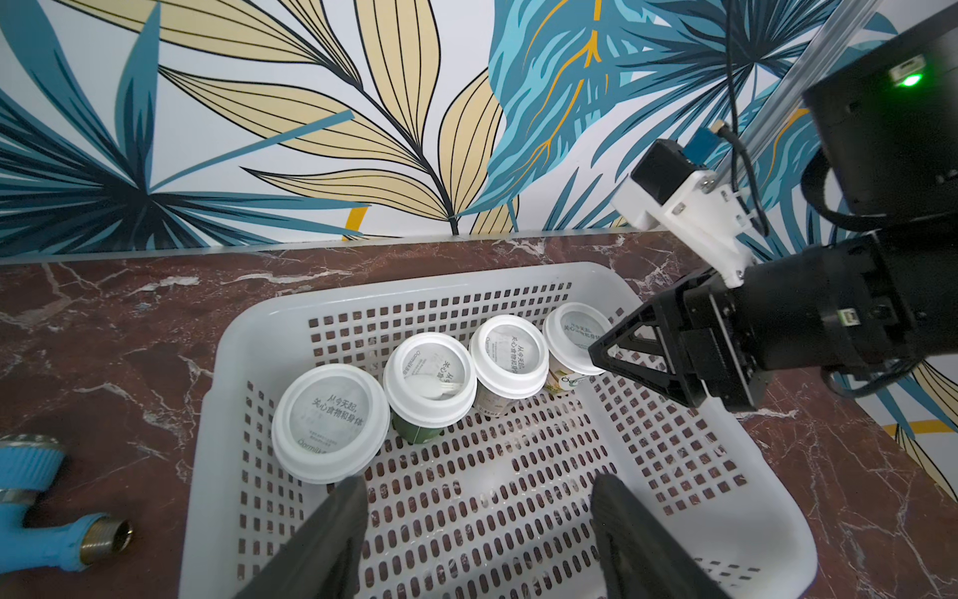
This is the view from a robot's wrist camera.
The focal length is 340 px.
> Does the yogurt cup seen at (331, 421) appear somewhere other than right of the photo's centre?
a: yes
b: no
a
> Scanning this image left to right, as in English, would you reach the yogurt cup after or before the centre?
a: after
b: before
b
